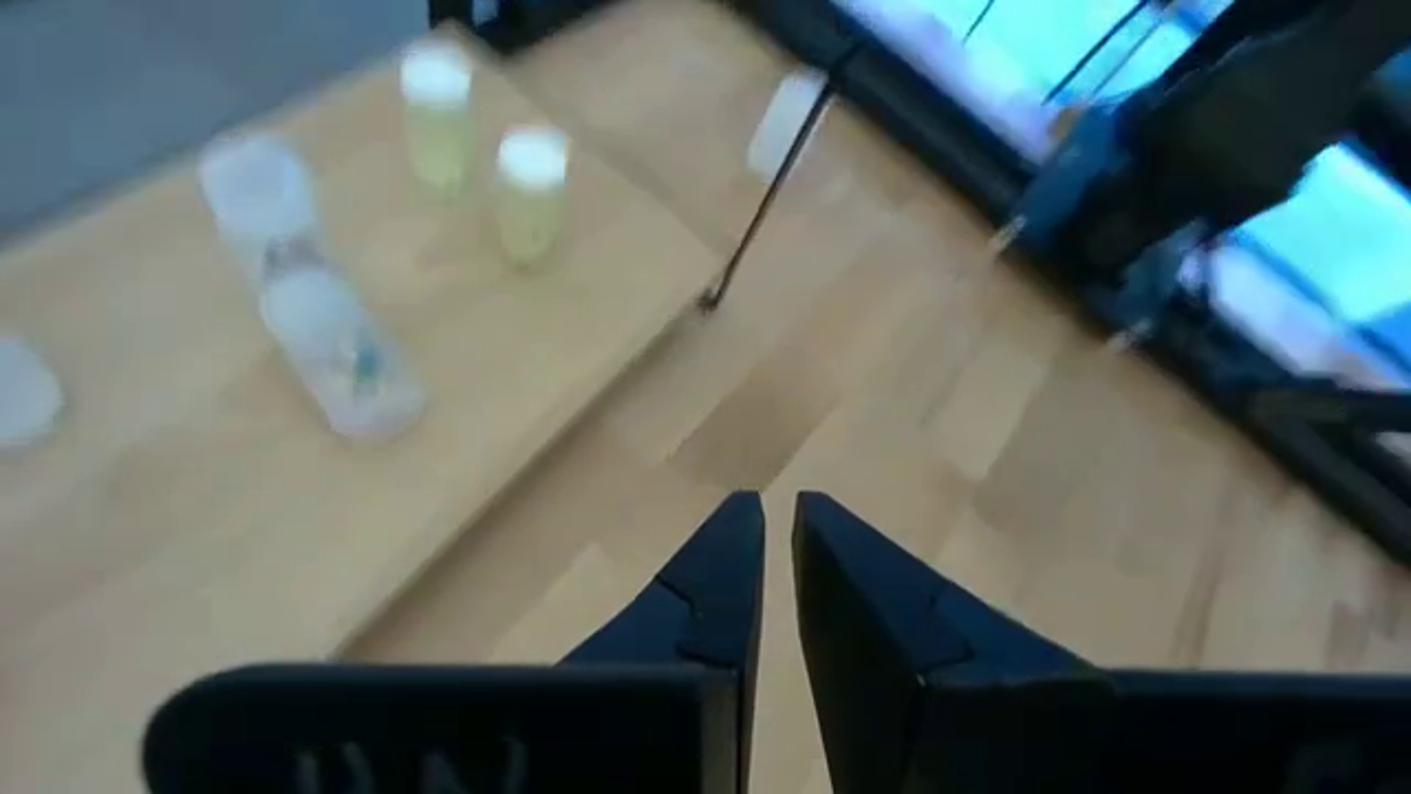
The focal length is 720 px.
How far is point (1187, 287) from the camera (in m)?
0.508
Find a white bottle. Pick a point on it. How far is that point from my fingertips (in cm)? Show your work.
Where the fingertips would meet: at (778, 528), depth ≈ 11.0 cm
White bottle: at (532, 164), depth ≈ 27.7 cm
Ahead = object depth − fingertip depth = 27.7 − 11.0 = 16.7 cm
Right of the fingertips ≈ -8.0 cm
Down from the fingertips ≈ -11.2 cm
Total distance = √(ahead² + right² + down²) = √(16.7² + (-8.0)² + (-11.2)²) = 21.6 cm
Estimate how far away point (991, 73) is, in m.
0.586
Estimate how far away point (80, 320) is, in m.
0.260
